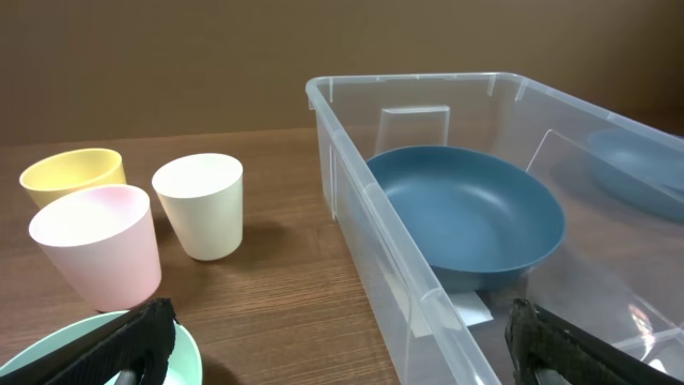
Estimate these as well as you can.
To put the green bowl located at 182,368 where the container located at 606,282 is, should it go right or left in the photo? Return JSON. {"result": "right"}
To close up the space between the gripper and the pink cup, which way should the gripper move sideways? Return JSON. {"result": "left"}
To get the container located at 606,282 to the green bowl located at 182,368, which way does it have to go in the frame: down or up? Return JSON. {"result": "down"}
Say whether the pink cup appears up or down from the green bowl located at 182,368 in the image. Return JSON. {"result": "up"}
